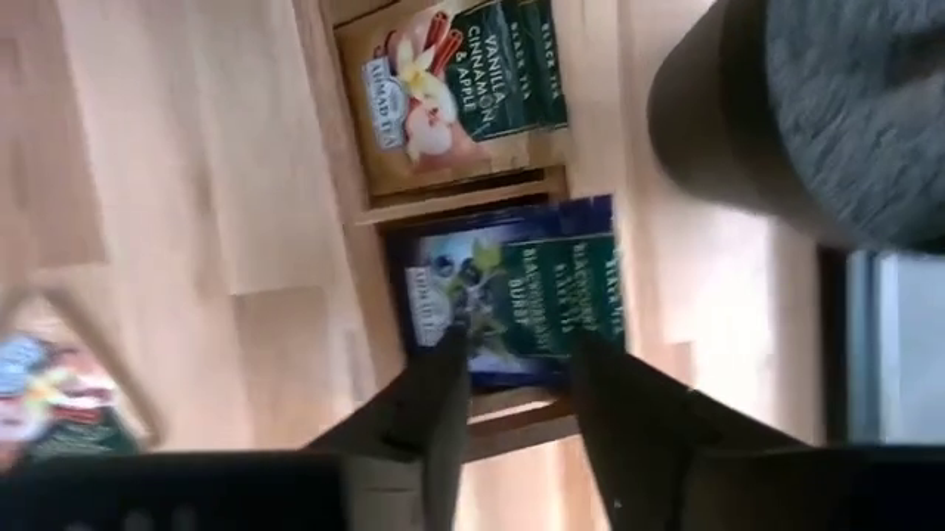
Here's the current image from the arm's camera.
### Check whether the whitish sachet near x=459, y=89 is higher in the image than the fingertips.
Yes

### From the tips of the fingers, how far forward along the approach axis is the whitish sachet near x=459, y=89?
7.9 centimeters

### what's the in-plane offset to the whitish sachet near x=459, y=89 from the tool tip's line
Left: 1.9 centimeters; up: 5.5 centimeters

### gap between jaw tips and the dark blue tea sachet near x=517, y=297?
6.3 centimeters

